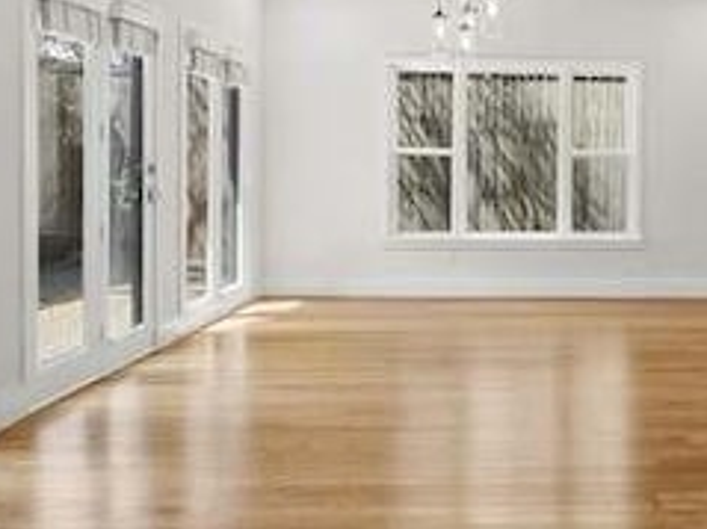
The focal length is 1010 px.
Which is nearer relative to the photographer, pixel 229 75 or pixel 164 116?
pixel 164 116

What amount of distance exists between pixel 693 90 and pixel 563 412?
17.3ft

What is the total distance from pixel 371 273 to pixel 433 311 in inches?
48.3

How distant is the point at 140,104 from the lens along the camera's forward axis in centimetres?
666

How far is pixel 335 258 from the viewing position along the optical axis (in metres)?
9.60

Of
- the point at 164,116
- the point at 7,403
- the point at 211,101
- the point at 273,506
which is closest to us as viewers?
the point at 273,506

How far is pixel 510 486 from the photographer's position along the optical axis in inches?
143

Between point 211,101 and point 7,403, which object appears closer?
point 7,403

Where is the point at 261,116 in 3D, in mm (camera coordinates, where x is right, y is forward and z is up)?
(-782, 9475, 1357)

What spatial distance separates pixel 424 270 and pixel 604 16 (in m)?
2.92

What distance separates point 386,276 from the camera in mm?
9536

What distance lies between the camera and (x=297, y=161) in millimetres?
9562

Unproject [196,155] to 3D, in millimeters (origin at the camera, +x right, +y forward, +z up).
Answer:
(-1110, 7881, 829)

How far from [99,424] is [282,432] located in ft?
2.92

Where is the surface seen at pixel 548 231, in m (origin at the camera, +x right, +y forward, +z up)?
(1.86, 9.43, 0.31)

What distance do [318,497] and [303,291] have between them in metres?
6.06

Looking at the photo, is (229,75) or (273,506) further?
(229,75)

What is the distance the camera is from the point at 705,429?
428 cm

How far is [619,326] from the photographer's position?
7.39 metres

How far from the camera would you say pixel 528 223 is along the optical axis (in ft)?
31.2

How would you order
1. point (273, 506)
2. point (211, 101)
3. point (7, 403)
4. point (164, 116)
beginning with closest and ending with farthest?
point (273, 506) → point (7, 403) → point (164, 116) → point (211, 101)

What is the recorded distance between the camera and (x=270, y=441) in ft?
14.7

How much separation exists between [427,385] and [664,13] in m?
5.21
